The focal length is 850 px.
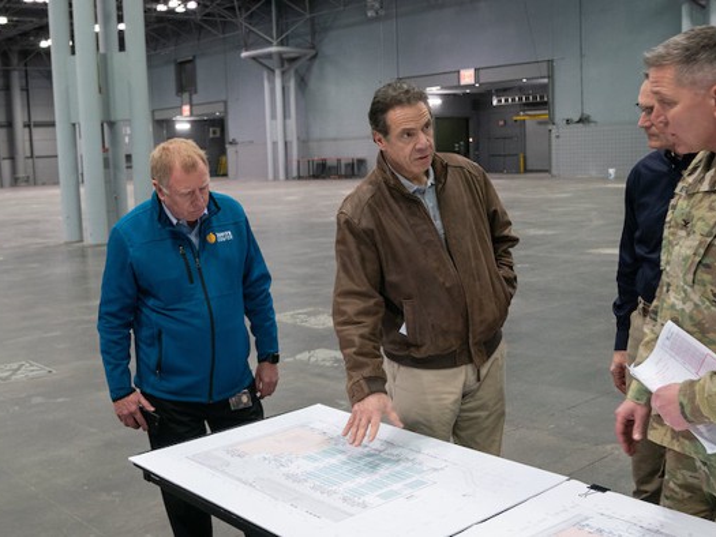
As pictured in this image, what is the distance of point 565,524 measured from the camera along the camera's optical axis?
193cm

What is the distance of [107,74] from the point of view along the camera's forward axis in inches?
495

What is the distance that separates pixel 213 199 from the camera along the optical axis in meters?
3.06

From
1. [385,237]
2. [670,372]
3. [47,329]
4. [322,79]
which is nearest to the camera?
[670,372]

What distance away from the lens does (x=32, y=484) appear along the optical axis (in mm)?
3938

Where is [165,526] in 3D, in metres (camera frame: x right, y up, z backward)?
(-0.80, -1.08, -3.49)

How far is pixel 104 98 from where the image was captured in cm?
1260

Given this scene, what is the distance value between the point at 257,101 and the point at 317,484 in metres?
35.3

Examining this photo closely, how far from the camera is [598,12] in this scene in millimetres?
25889

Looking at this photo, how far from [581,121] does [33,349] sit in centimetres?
2300

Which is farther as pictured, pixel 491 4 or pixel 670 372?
pixel 491 4

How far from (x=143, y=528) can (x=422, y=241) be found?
178 cm

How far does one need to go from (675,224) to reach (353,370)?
98cm

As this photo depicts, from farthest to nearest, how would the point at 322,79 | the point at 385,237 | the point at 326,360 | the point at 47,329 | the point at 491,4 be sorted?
the point at 322,79, the point at 491,4, the point at 47,329, the point at 326,360, the point at 385,237

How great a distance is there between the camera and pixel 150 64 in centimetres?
4185

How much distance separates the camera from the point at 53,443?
4.49 meters

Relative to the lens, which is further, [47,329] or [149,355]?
[47,329]

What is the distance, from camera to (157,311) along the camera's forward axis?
9.60 ft

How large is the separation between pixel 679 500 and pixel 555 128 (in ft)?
87.3

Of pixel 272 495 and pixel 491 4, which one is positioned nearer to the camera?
pixel 272 495

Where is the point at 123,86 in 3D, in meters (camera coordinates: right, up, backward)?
(-3.53, 2.74, -12.56)

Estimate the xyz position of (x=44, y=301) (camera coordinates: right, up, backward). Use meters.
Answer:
(-3.28, -0.35, -8.68)

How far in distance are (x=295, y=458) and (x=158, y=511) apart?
5.12 ft
